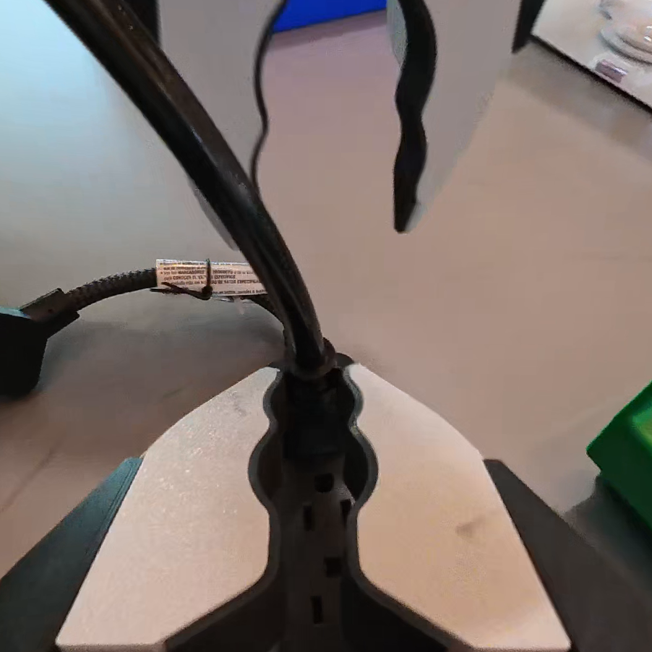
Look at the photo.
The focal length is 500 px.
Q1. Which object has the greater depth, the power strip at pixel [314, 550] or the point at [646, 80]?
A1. The point at [646, 80]

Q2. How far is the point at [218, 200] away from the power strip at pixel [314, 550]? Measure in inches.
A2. 4.5 in

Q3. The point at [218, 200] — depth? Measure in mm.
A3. 91 mm

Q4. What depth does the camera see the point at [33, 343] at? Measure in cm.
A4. 19.9 cm

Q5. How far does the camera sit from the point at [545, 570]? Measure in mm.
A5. 69 mm

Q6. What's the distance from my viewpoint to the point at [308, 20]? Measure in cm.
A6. 45.9 cm

